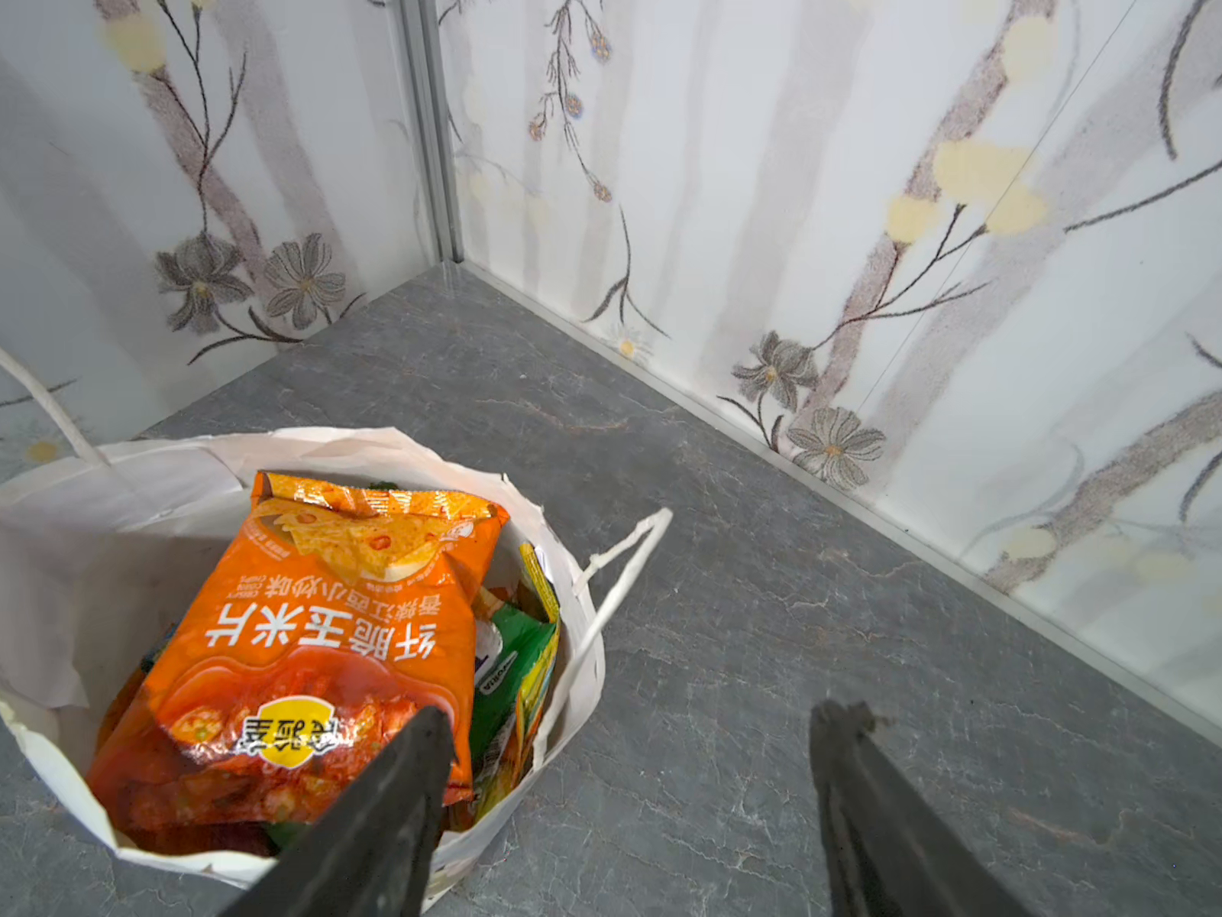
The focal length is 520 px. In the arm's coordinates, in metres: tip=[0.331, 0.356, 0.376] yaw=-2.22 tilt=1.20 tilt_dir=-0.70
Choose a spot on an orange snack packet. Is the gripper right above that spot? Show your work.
Orange snack packet: at (316, 635)
Going straight down, the gripper lands at: (564, 880)
Gap right in the picture ~ -0.108 m
Gap up in the picture ~ 0.058 m
Picture right, in the arm's axes = (cos(yaw), sin(yaw)) = (cos(-2.22), sin(-2.22)) = (-0.605, -0.797)
Picture up, in the arm's axes = (-sin(yaw), cos(yaw)) = (0.797, -0.605)
Move = gap right * picture right + gap up * picture up = -0.108 * (-0.605, -0.797) + 0.058 * (0.797, -0.605) = (0.112, 0.051) m
Target = tip + move = (0.331, 0.356) + (0.112, 0.051) = (0.443, 0.407) m
Length of the move = sqrt(0.112**2 + 0.051**2) = 0.123 m
Lined up (within 0.02 m)? 0.123 >= 0.02, so no
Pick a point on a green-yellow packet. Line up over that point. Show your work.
Green-yellow packet: at (515, 675)
Going straight down, the gripper lands at: (564, 880)
Gap right in the picture ~ -0.033 m
Gap up in the picture ~ 0.059 m
Picture right, in the arm's axes = (cos(yaw), sin(yaw)) = (cos(-2.22), sin(-2.22)) = (-0.605, -0.797)
Picture up, in the arm's axes = (-sin(yaw), cos(yaw)) = (0.797, -0.605)
Move = gap right * picture right + gap up * picture up = -0.033 * (-0.605, -0.797) + 0.059 * (0.797, -0.605) = (0.067, -0.009) m
Target = tip + move = (0.331, 0.356) + (0.067, -0.009) = (0.398, 0.347) m
Length of the move = sqrt(0.067**2 + (-0.009)**2) = 0.068 m
Lined up before moving (within 0.02 m)? 0.068 >= 0.02, so no
